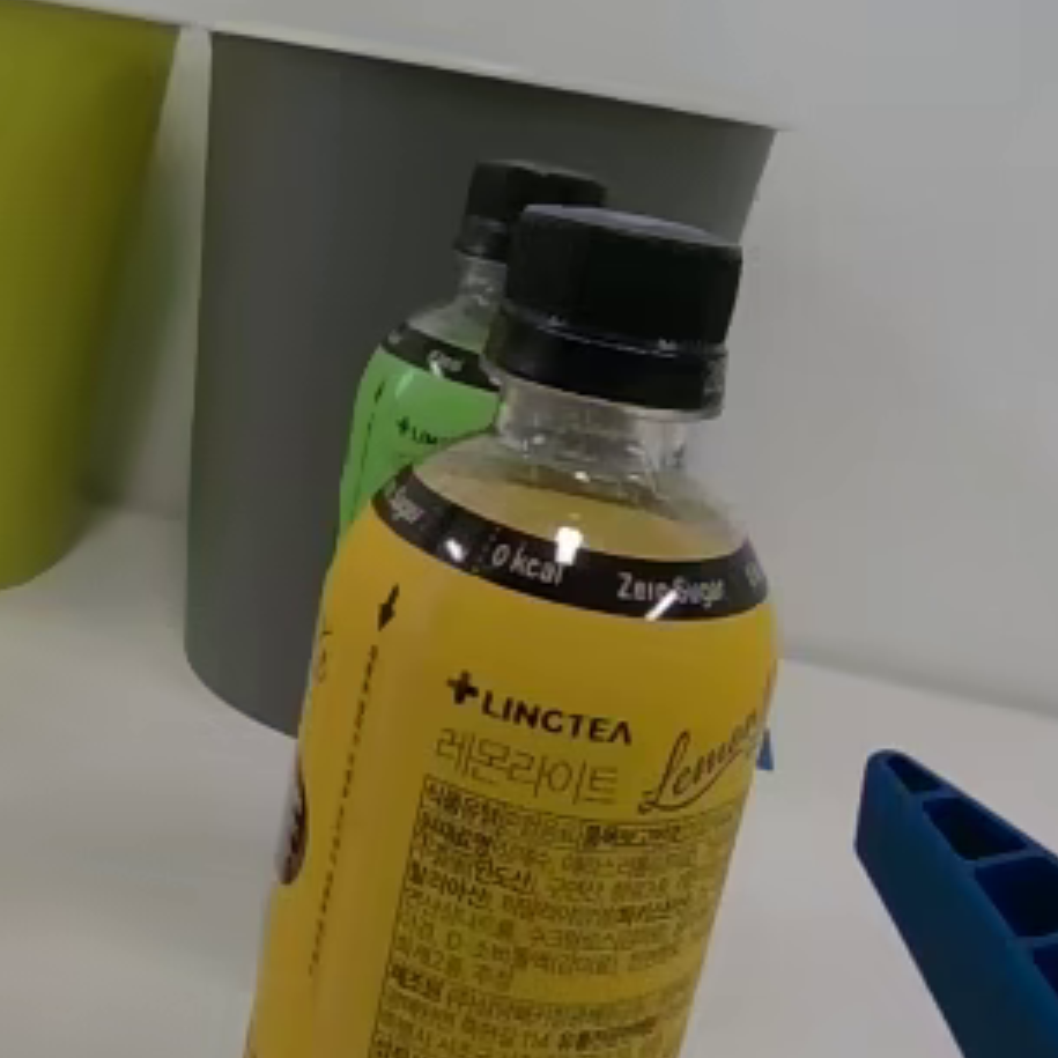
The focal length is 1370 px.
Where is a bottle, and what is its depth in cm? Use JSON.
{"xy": [532, 723], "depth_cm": 16.2}
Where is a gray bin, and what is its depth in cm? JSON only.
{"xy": [324, 206], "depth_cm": 41.1}
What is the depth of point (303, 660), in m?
0.454
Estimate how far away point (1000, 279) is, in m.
0.557
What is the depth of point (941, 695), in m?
0.603
